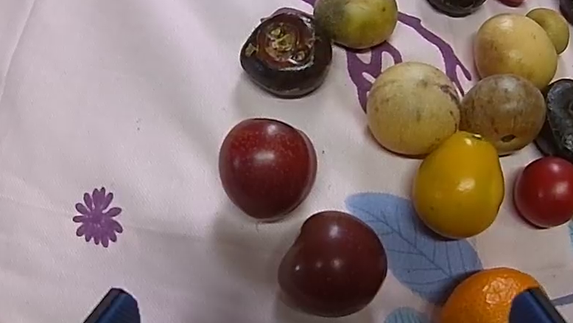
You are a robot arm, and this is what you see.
Tell me the distance between the camera and the yellow tomato seen at (459, 190).
16.9 cm

How wide is the tan round fruit seen at (415, 104), so I know how far to open the claw?
4.1 cm

